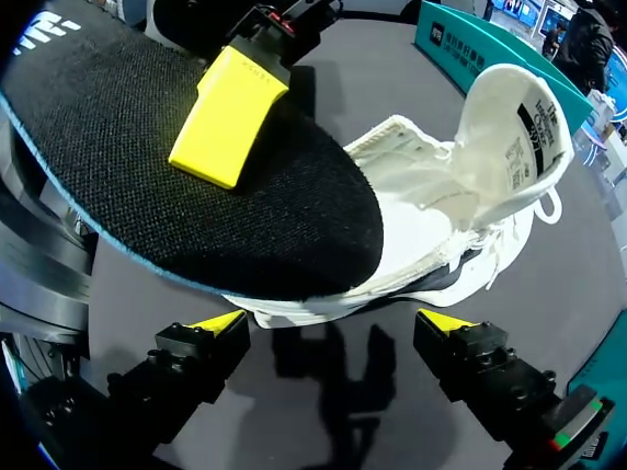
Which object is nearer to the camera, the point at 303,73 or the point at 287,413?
the point at 287,413

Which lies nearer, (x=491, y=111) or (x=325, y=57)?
(x=491, y=111)

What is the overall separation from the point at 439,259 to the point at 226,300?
0.174 metres

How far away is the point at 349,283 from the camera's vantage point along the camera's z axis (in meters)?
0.090

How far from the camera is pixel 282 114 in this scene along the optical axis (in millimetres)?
88

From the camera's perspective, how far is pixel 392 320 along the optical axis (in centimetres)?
17.6

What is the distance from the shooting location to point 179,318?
18.6 centimetres

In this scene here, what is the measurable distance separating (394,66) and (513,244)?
395 millimetres

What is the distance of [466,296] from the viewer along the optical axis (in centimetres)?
16.6

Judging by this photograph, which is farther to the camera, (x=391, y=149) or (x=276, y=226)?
(x=391, y=149)

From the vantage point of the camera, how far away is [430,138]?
108 millimetres

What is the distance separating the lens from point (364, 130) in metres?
0.264

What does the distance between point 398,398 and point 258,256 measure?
0.573ft

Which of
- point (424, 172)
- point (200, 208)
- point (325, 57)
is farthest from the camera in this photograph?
point (325, 57)

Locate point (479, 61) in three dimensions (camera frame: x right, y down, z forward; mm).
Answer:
(270, -292, 229)

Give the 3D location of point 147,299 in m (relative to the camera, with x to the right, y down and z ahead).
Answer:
(-0.178, 0.068, 0.194)

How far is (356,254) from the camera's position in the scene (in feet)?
0.312

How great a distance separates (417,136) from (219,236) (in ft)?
0.340

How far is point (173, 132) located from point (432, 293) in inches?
7.29

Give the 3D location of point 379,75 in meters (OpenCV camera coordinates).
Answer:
(0.111, -0.283, 0.327)

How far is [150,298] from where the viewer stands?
195 mm

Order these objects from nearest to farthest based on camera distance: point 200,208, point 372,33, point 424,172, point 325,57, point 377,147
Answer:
point 200,208
point 377,147
point 424,172
point 325,57
point 372,33

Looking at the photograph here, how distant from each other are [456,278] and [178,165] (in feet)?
0.565
